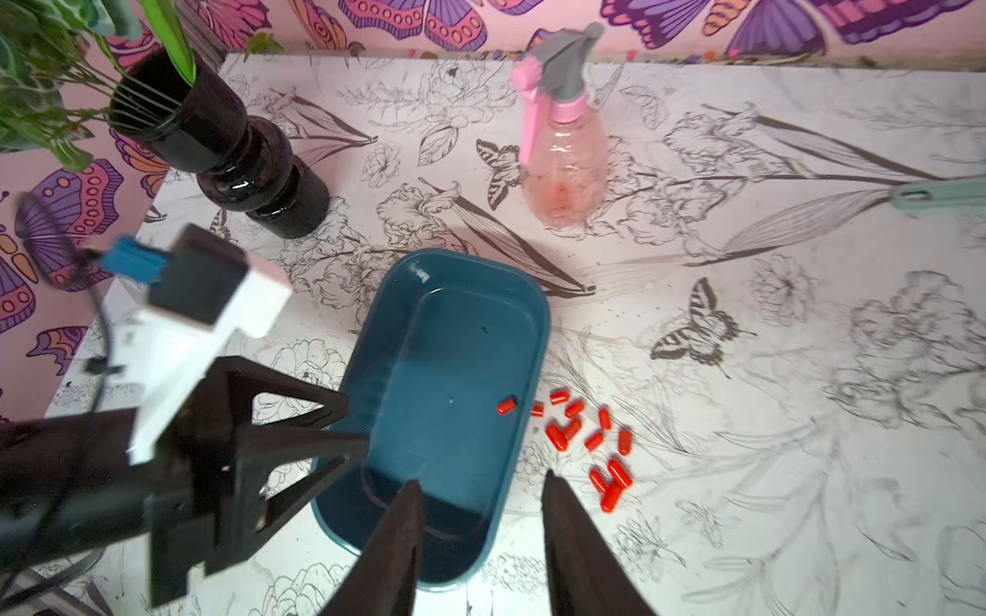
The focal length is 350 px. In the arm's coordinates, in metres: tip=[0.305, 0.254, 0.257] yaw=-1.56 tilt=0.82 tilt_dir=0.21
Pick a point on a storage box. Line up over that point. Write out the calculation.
Storage box: pixel (443, 362)
Going straight down, the gripper lands at: (539, 453)
Offset right in the picture ≈ -0.096 m
Offset up in the picture ≈ 0.081 m
Picture right, in the arm's axes = (cos(yaw), sin(yaw)) = (cos(-1.56), sin(-1.56)) = (0.011, -1.000)
Picture up, in the arm's axes = (-sin(yaw), cos(yaw)) = (1.000, 0.011)
Move = offset right · picture right + offset up · picture up = -0.096 · (0.011, -1.000) + 0.081 · (1.000, 0.011) = (0.080, 0.097) m
New position = tip + move = (0.305, 0.254) + (0.080, 0.097) = (0.385, 0.351) m
Length of the move = √(0.080² + 0.097²) = 0.126 m
Lined up already (within 0.02 m)? 0.126 ≥ 0.02, so no
